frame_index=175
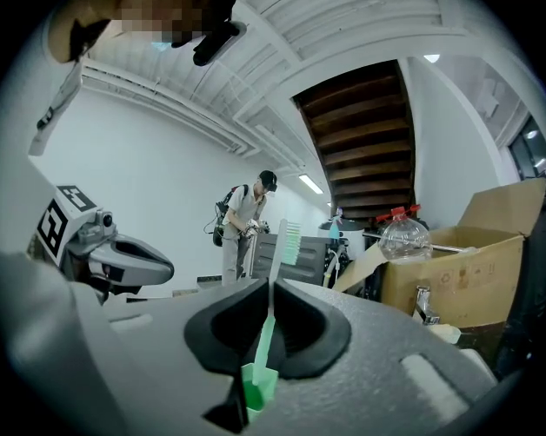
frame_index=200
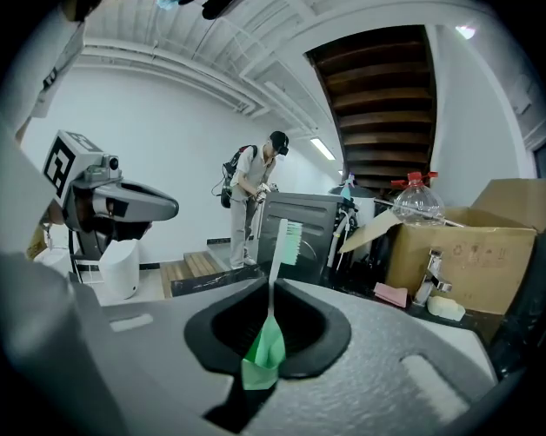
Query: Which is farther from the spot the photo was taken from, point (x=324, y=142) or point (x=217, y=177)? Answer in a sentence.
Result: I think point (x=324, y=142).
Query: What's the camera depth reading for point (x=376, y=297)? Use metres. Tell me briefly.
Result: 0.3 m.
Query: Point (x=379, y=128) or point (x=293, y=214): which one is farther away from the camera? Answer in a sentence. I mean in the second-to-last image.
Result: I think point (x=293, y=214).
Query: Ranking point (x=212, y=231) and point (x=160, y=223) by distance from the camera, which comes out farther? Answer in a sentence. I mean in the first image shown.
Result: That's point (x=212, y=231).
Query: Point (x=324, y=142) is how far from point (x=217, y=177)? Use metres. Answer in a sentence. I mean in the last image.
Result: It's about 2.5 m.
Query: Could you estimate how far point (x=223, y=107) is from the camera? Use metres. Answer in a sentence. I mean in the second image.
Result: It's 1.5 m away.
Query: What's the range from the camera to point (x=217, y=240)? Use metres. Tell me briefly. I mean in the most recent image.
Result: Roughly 1.9 m.
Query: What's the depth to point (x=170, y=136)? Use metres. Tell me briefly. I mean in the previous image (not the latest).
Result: Maybe 1.4 m.
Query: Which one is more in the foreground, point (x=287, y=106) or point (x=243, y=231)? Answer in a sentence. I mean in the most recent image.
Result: Point (x=243, y=231) is closest.
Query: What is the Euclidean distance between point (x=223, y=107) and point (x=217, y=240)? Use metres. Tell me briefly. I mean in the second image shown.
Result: Estimated: 2.0 m.
